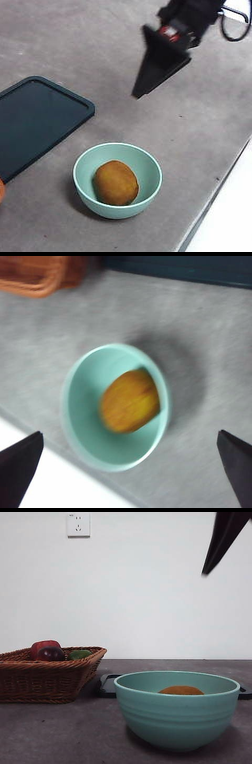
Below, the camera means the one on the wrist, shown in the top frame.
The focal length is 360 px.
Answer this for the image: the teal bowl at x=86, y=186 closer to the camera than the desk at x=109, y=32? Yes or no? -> yes
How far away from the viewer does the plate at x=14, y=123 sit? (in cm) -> 61.6 centimeters
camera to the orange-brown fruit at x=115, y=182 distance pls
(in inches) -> 19.1 inches
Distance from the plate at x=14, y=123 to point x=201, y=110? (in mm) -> 349 millimeters
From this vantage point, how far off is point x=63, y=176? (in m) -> 0.543 meters
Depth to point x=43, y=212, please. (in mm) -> 488 millimeters
